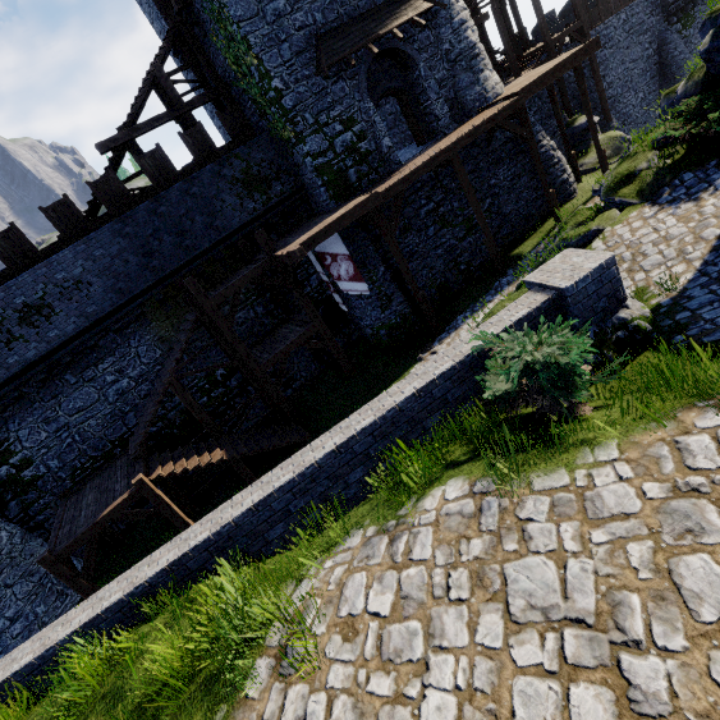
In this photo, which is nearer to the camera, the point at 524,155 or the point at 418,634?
the point at 418,634

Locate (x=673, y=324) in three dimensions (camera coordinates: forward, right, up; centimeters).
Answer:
(690, 513, 61)

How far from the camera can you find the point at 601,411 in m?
4.94

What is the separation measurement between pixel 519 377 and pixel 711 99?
39.2 ft

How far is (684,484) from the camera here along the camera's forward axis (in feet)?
11.1

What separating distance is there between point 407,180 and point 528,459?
42.4ft

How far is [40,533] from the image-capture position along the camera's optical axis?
1570cm

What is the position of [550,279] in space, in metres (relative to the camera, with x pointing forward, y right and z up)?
(6.75, 3.10, 1.34)

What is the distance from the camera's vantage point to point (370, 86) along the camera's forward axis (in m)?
17.1

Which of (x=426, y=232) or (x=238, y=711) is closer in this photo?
(x=238, y=711)

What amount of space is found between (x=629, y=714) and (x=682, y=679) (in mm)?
368

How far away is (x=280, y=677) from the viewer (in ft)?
12.4

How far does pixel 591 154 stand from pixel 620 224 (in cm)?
1609

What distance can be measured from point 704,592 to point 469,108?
20240mm

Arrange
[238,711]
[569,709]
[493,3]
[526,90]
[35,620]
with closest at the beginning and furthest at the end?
[569,709]
[238,711]
[35,620]
[526,90]
[493,3]

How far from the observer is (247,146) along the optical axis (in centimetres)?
1659

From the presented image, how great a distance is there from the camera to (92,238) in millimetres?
14470

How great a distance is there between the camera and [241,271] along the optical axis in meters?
16.2

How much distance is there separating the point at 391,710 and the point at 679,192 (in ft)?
43.0

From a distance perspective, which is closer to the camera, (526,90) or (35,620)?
(35,620)

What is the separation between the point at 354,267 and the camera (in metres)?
15.0

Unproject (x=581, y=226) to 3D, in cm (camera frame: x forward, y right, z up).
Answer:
(1233, 660, 402)

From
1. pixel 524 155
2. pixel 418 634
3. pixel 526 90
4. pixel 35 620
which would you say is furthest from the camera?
pixel 524 155
